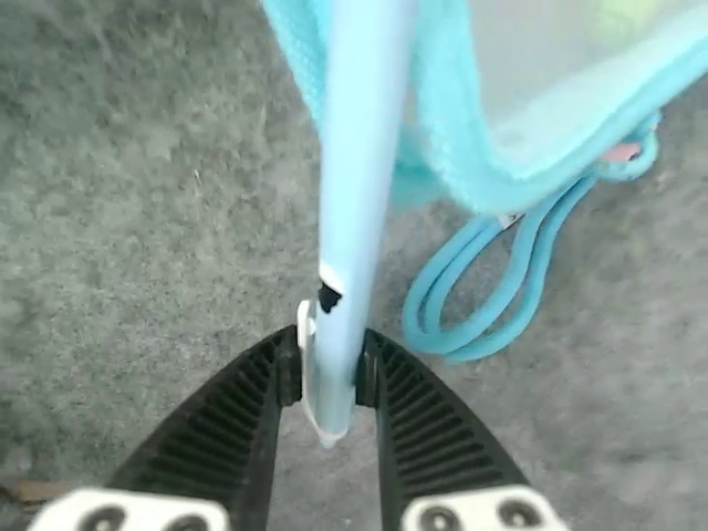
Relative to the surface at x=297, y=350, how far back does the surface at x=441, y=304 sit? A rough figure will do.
6 cm
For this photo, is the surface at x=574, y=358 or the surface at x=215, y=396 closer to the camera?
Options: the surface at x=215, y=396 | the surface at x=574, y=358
the surface at x=215, y=396
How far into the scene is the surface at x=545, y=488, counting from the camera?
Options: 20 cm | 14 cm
20 cm
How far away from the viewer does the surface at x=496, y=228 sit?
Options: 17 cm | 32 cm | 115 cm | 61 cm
17 cm
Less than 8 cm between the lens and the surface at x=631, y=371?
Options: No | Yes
No
